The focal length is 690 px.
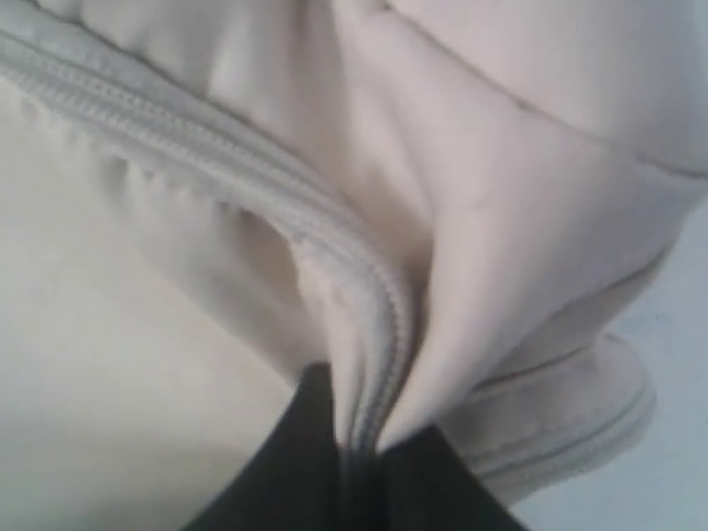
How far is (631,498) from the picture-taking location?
0.271 metres

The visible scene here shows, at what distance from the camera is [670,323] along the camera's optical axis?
0.263m

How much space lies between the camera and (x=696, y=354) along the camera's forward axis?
0.871 feet

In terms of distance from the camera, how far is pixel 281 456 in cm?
8.8

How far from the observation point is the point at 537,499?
0.269 m

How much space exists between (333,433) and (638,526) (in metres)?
0.225

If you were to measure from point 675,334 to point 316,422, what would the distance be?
21.0 centimetres

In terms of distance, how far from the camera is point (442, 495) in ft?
0.263

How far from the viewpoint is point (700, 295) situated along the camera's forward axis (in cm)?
26.3

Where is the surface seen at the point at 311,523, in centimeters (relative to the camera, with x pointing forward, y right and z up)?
(7.3, -0.4, -2.7)

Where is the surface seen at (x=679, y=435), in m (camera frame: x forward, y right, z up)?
(0.269, 0.125, -0.065)

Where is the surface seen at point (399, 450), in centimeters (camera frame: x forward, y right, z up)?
(9.0, 0.6, -2.4)

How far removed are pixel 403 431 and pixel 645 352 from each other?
0.199 m

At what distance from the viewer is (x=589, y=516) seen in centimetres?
27.1

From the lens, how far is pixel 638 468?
0.885ft

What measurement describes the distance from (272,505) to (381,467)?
1.8 centimetres
